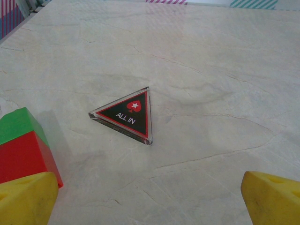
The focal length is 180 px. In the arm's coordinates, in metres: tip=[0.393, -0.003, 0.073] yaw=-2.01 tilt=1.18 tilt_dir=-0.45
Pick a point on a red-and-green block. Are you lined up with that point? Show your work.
Red-and-green block: at (24, 145)
Where the gripper would land if lowered straight down: (146, 210)
Gap right in the image ≈ -0.089 m
Gap up in the image ≈ 0.034 m
Image right, in the arm's axes = (cos(yaw), sin(yaw)) = (cos(-2.01), sin(-2.01)) = (-0.425, -0.905)
Image up, in the arm's axes = (-sin(yaw), cos(yaw)) = (0.905, -0.425)
Move = gap right × image right + gap up × image up = -0.089 × (-0.425, -0.905) + 0.034 × (0.905, -0.425) = (0.069, 0.066) m
Goal = tip + move = (0.393, -0.003) + (0.069, 0.066) = (0.462, 0.063) m
Distance to move = √(0.069² + 0.066²) = 0.095 m
Lined up (within 0.02 m)? 0.095 ≥ 0.02, so no
